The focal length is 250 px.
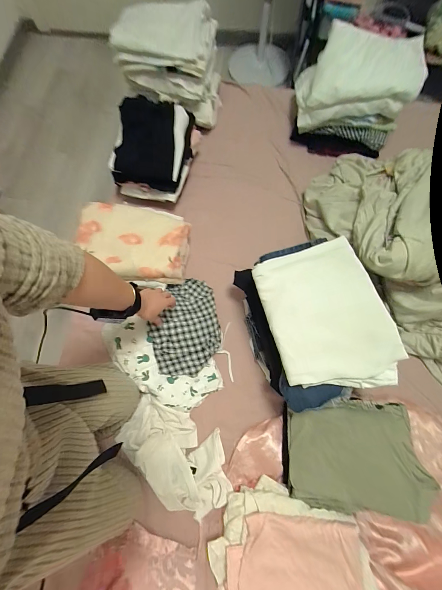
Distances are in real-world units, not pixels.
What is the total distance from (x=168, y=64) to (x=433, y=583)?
1537 millimetres

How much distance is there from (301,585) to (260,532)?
118 millimetres

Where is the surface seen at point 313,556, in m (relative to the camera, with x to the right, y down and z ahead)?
(0.193, 0.543, 0.528)

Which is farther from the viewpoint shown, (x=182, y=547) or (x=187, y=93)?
(x=187, y=93)

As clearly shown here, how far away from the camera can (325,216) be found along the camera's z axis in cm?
78.8

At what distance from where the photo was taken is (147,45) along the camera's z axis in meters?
0.788

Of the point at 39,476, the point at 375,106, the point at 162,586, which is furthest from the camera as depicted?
the point at 375,106

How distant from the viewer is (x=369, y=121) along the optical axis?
2.685 ft

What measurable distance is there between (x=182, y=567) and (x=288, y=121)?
54.80 inches

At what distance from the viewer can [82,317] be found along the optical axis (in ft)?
2.551

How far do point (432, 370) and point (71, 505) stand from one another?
0.935 meters

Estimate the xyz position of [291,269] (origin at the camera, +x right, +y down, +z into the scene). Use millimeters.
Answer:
(165, -59, 590)

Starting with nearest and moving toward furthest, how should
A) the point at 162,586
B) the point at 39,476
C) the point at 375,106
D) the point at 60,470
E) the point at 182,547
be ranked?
the point at 39,476, the point at 60,470, the point at 162,586, the point at 182,547, the point at 375,106

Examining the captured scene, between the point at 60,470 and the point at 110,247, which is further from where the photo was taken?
the point at 110,247

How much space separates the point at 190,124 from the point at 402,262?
29.40 inches

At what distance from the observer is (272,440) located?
2.200 feet

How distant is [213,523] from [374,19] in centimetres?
229.6

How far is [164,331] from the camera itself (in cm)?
69.8

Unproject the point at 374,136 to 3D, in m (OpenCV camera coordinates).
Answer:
(0.519, -0.536, 0.858)

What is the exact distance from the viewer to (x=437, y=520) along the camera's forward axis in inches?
23.10

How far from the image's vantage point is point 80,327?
0.784m

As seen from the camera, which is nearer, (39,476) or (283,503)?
(39,476)

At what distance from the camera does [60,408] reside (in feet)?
1.529
